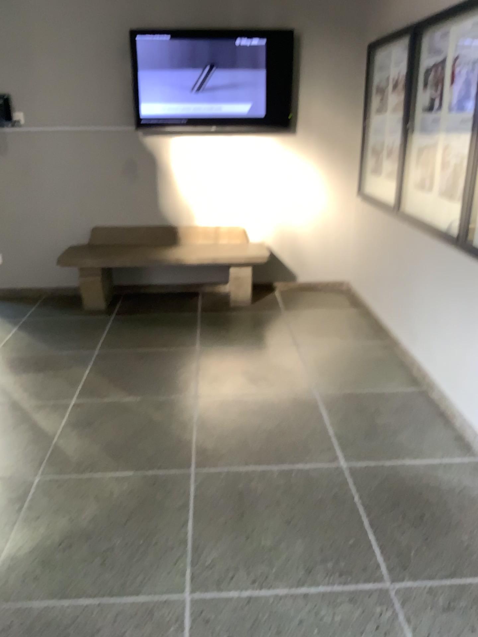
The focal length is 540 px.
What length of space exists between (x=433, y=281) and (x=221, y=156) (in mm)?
2269

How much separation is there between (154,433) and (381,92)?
278 centimetres

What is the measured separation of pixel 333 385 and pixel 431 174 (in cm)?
133

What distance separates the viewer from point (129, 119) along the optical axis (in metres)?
4.38

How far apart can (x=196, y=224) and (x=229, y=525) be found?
3088 millimetres

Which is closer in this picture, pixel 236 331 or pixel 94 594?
pixel 94 594

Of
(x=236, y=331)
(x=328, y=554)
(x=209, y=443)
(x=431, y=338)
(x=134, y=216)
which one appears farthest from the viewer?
(x=134, y=216)

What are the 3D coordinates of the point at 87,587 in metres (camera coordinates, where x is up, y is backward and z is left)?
(-0.93, -1.84, 0.52)

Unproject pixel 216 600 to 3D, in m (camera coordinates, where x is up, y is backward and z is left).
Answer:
(-0.95, -1.79, 0.08)

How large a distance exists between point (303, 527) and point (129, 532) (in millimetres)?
680

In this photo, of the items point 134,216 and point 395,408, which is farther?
point 134,216

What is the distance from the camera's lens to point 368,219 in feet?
13.9

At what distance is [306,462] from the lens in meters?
2.49

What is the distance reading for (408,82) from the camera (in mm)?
3242

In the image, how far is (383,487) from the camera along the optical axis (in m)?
2.32

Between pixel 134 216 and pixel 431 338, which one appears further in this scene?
pixel 134 216

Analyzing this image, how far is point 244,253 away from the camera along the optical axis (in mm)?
4422

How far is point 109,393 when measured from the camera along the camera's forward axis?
3.13m

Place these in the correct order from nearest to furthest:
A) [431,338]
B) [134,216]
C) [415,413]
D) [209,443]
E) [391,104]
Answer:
[209,443], [415,413], [431,338], [391,104], [134,216]

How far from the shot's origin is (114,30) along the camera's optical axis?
4145mm

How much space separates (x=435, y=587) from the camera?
6.02ft

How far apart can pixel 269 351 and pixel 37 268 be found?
2.34 metres

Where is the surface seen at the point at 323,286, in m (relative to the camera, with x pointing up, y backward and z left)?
(0.28, -4.98, -0.78)
